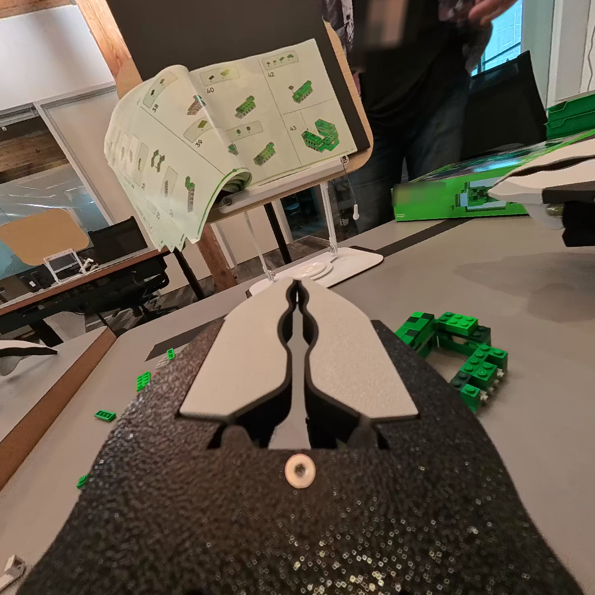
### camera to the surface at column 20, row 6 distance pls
2.37 metres

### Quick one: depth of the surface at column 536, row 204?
0.23 metres

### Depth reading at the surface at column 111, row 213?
3.17 metres

